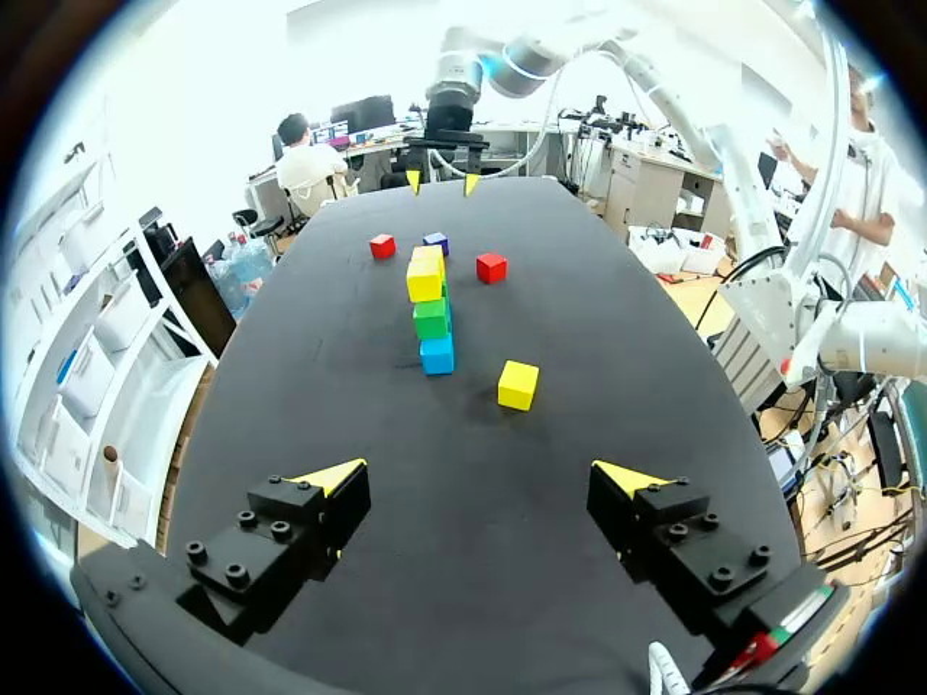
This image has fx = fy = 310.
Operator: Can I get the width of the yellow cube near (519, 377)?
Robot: I'd say 3.4 cm.
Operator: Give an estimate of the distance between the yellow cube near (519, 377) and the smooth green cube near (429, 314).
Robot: roughly 10.2 cm
